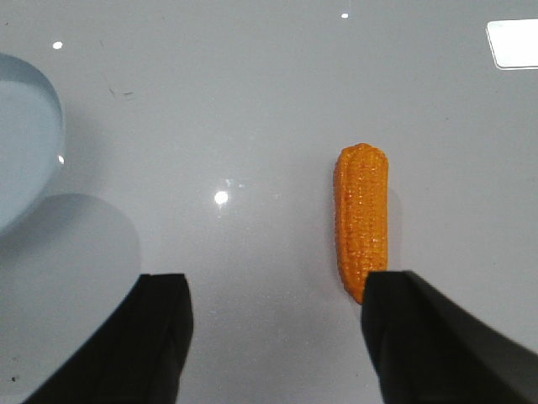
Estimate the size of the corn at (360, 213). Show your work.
True span ≈ 13.3 cm
Opposite edges: (359, 303), (361, 144)
Span in the image = √((361 − 359)² + (303 − 144)²) = 159 px
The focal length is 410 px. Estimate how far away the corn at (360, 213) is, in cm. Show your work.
Depth = focal length × true span ÷ span in the image = 410 × 13.3 ÷ 159 = 34.3 cm
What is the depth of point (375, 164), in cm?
34.6
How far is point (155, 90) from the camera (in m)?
0.48
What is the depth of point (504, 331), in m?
0.31
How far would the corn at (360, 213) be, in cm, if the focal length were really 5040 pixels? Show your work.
Depth = focal length × true span ÷ span in the image = 5040 × 13.3 ÷ 159 = 421.6 cm
